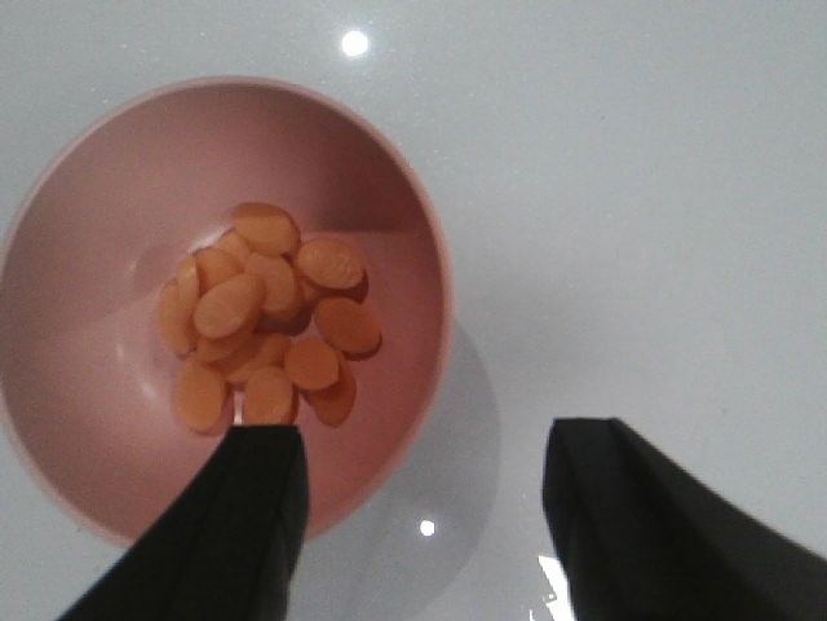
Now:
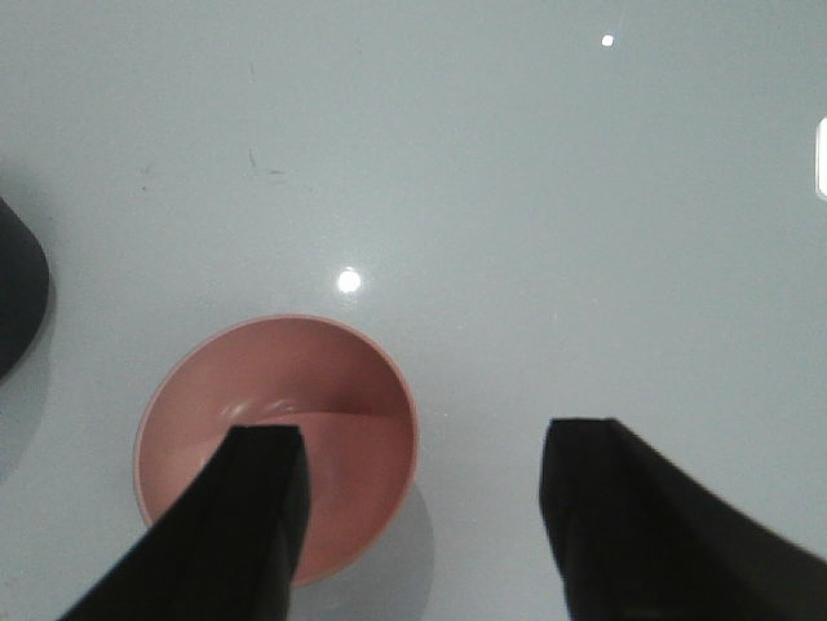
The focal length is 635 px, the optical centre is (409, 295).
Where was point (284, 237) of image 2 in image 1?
out of view
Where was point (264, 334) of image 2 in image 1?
[154, 116]
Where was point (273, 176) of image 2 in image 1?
out of view
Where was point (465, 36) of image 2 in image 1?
out of view
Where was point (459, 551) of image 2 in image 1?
[524, 400]
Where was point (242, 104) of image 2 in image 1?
out of view
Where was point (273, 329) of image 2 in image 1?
[166, 104]
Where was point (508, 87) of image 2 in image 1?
out of view
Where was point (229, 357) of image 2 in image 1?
[108, 165]
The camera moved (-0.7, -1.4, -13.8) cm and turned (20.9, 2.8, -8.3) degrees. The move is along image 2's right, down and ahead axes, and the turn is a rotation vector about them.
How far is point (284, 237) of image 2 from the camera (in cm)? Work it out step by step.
Match in image 1: out of view, so can't triangulate
Depth ~ 44.0 cm
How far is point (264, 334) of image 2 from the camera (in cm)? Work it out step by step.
Match in image 1: (154, 116)
Lens distortion: small
Without the rotation = (154, 116) rotated by (-20.9, -2.8, 8.3) degrees = (141, 314)
Shift in x = 141 - 264 = -123 px
Pixels from centre = 141 - 409 = -268 px
Depth = (focal length * move right - pixels from centre * move ahead) / shift = (635 * (-0.7) - (-268) * (-13.8)) / (-123) = (-444.5 - 3698.4) / (-123) = -4142.9 / (-123) = 33.7 cm
